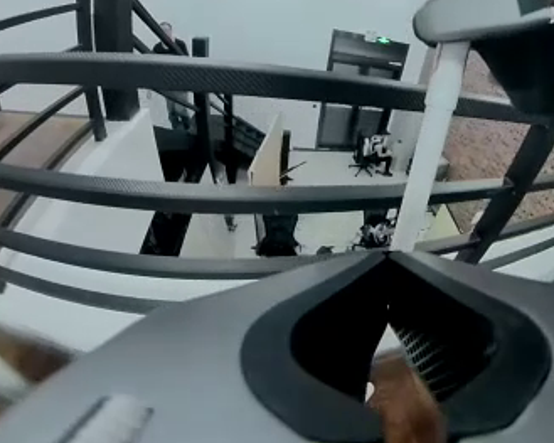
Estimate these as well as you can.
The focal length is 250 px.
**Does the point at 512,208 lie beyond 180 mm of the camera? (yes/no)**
Yes

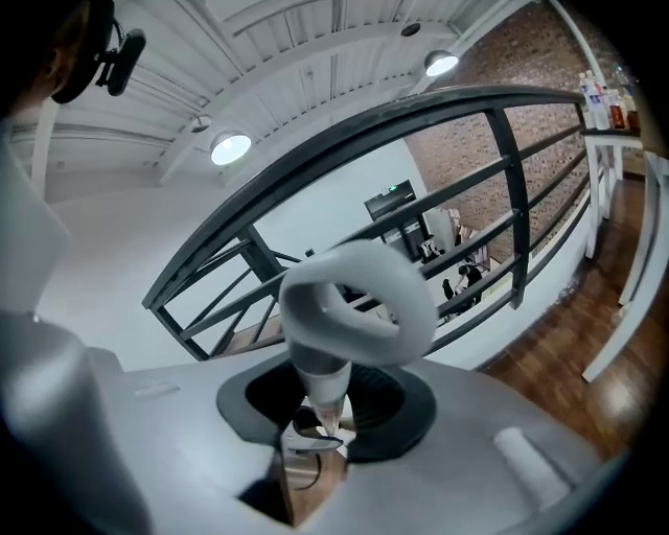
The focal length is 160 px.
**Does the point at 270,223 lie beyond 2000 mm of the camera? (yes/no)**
Yes

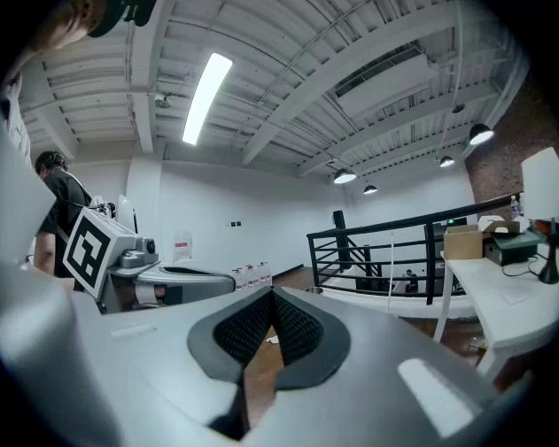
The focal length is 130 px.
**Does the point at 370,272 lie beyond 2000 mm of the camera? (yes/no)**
Yes

